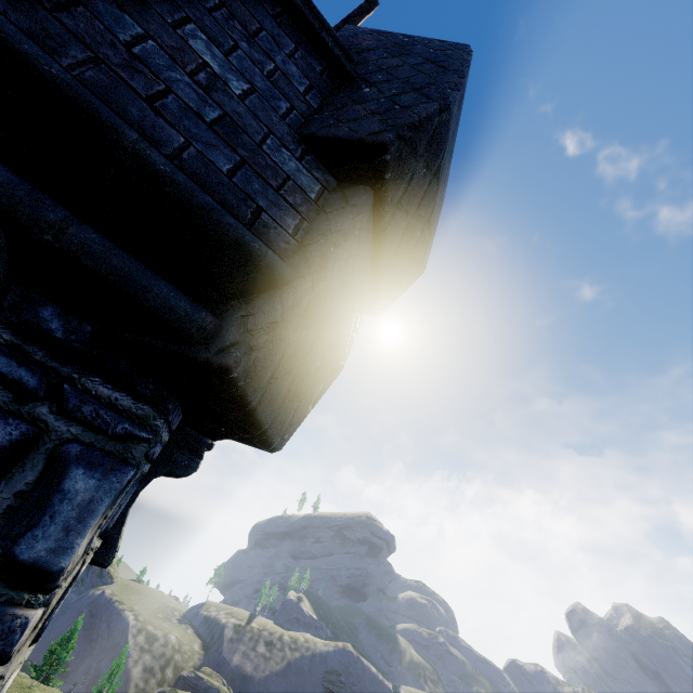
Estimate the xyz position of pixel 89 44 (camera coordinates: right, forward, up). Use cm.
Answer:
(-95, 128, 111)

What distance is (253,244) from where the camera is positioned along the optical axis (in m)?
1.44

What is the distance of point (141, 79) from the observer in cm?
138

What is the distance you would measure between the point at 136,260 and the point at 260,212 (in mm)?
567

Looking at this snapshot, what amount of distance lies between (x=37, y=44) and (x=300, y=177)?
1.04 m

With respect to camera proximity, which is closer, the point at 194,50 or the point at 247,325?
the point at 247,325

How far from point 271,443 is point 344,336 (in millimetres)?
749

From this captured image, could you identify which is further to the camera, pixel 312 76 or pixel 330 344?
pixel 312 76

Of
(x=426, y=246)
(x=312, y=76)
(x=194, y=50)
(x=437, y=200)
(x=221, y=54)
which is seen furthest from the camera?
(x=426, y=246)

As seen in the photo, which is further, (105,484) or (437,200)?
(437,200)

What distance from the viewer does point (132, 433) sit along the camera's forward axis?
1529 mm

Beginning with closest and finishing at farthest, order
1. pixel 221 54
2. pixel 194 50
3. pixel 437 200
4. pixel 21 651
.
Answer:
pixel 21 651 < pixel 194 50 < pixel 221 54 < pixel 437 200

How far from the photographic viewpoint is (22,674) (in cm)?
3747

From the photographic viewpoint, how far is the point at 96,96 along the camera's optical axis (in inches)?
49.0

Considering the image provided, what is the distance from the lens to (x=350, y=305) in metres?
2.08

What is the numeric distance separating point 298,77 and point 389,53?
1.07m

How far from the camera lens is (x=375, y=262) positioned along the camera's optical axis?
94.6 inches

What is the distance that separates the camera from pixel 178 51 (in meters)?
1.53

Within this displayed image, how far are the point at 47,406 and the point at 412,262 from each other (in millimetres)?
2407

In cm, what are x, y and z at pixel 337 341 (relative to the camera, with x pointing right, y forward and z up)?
(-5, 200, 3)

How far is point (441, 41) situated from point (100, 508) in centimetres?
382

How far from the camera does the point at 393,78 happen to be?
2.31 meters

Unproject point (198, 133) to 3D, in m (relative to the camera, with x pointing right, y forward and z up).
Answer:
(-0.63, 1.49, 0.91)
